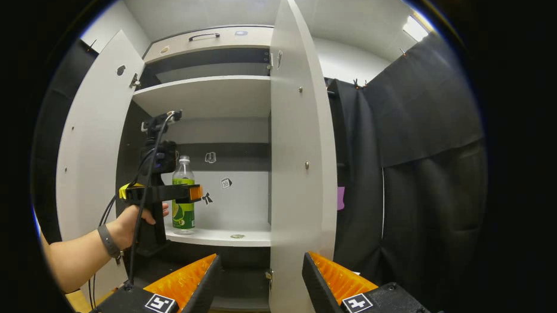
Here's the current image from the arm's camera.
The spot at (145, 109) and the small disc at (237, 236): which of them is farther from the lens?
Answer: spot at (145, 109)
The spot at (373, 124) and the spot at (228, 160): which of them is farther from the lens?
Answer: spot at (373, 124)
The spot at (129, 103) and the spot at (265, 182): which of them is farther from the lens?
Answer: spot at (265, 182)
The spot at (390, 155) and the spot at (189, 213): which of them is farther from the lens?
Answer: spot at (390, 155)
